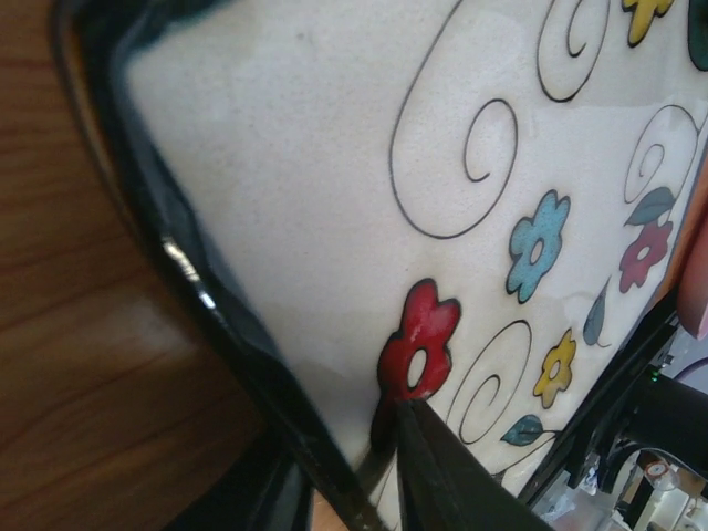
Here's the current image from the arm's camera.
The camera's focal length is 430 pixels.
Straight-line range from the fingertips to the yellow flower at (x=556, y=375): 12.9 centimeters.
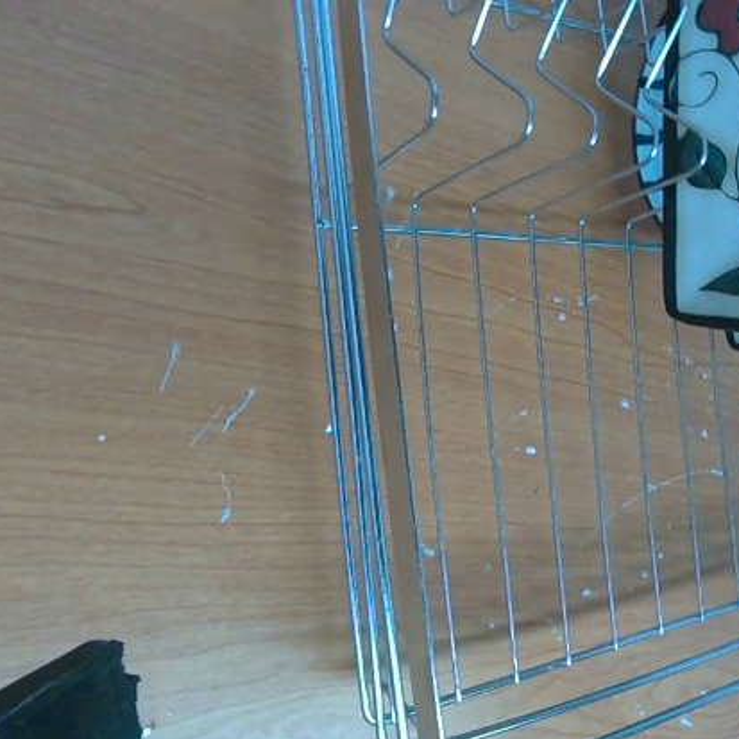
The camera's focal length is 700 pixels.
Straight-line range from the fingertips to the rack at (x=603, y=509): 28.2 centimeters.
